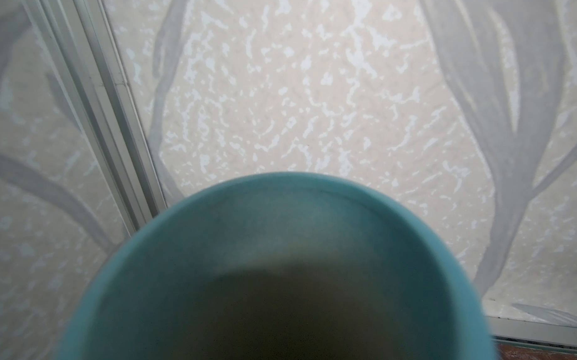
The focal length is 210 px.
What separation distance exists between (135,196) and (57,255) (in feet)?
0.235

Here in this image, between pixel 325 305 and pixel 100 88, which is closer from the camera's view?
pixel 325 305

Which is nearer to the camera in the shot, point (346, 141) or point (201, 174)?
point (346, 141)

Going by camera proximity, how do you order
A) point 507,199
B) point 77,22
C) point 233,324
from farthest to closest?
point 507,199, point 77,22, point 233,324

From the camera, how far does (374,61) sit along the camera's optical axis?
0.546ft

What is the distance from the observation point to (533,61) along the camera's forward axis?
0.152m

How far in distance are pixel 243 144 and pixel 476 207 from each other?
240mm

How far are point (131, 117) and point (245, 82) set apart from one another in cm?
12.0

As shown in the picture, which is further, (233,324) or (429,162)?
(429,162)

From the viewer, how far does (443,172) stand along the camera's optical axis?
0.644ft

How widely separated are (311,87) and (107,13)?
0.596 ft

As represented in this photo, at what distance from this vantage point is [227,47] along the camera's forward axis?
0.177 metres

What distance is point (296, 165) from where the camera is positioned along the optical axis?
21.4 cm

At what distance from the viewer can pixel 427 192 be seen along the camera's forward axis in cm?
20.7

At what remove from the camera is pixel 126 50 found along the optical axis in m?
0.190

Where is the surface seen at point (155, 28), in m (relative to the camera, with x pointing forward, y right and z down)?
(0.178, -0.112, -0.120)

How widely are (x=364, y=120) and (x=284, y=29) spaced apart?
0.317 feet

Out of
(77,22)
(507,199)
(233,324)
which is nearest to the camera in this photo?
(233,324)

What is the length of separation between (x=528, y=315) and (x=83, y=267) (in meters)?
0.488

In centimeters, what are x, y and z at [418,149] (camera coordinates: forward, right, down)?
(19.1, 12.0, -2.6)

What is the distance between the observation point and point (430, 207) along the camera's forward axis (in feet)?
0.700

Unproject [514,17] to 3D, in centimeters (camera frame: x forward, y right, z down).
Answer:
(14.3, 15.8, -10.7)

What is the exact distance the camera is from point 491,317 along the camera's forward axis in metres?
0.251
